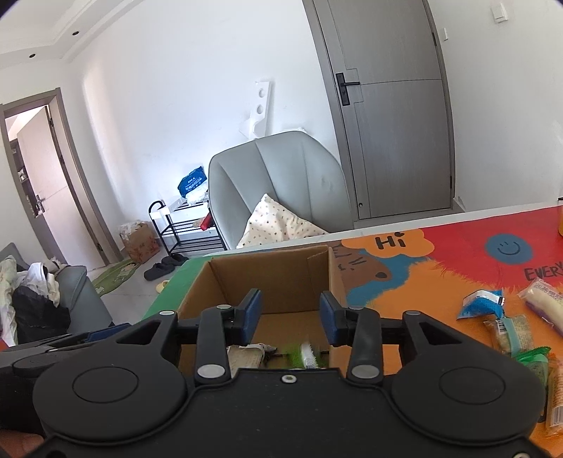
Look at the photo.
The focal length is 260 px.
The actual distance between the blurred green packet located at 304,352 and the blue packet located at 480,304 is close to 0.209 m.
In this photo, of point 354,129 and the blurred green packet located at 304,352, the more distant one is point 354,129.
Relative to the camera, the blue packet located at 480,304 sits at a depth of 0.236 m.
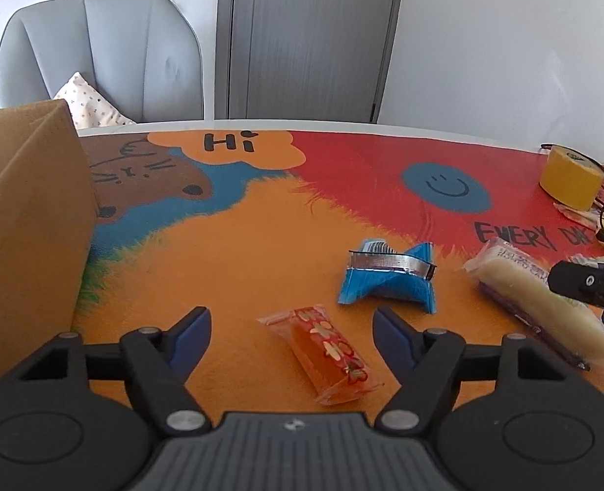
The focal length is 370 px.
The actual distance between the orange candy pack located at 323,351 and point 547,190 is close to 0.364 m.
In this photo, of point 500,21 and the orange candy pack located at 323,351, the more distant one is point 500,21.
Relative to the camera, point 220,191 sits at a depth of 0.284 m.
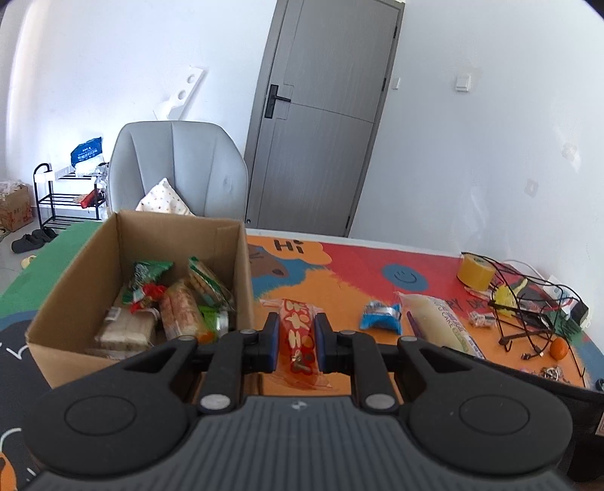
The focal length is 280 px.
The actual distance between the grey chair located at 177,170 and the blue snack packet located at 381,315 is close to 0.779 m.
In this photo, of point 155,111 and the blue snack packet located at 381,315, the more distant one is point 155,111.
Relative to the camera, the grey chair located at 177,170 sits at a depth of 0.828 m.
